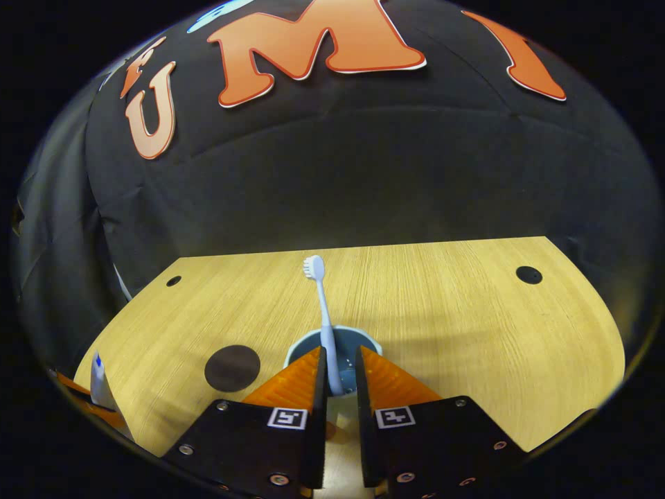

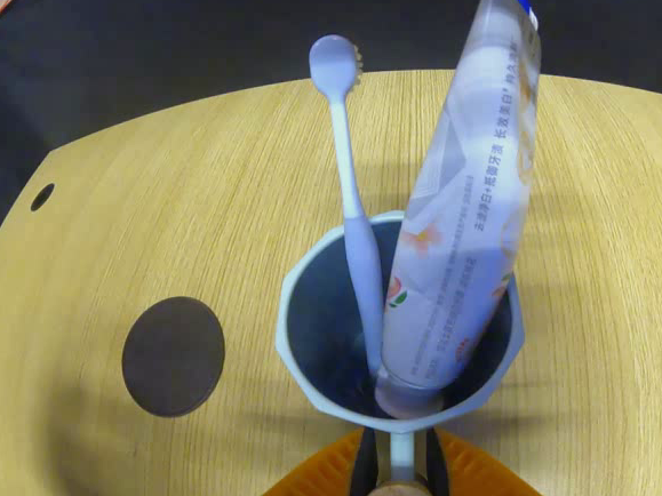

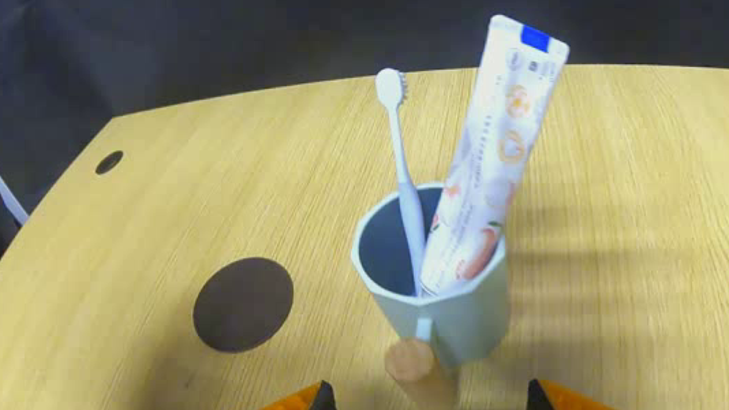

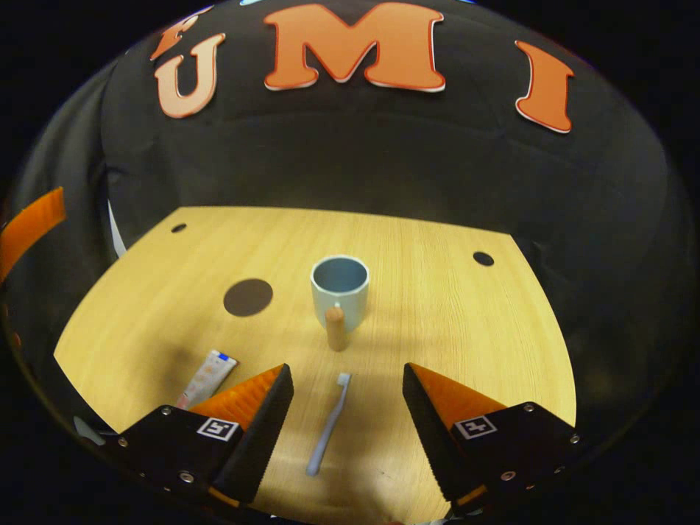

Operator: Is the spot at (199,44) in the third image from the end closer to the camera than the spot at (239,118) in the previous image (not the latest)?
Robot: Yes.
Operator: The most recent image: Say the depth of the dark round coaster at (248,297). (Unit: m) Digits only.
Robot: 0.331
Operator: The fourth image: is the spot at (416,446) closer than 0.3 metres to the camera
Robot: Yes.
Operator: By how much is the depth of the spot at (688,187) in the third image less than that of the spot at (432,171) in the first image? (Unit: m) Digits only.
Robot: 0.077
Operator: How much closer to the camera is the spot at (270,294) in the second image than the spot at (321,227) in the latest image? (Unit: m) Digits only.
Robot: 0.269
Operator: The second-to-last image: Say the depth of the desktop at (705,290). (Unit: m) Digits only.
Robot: 0.221
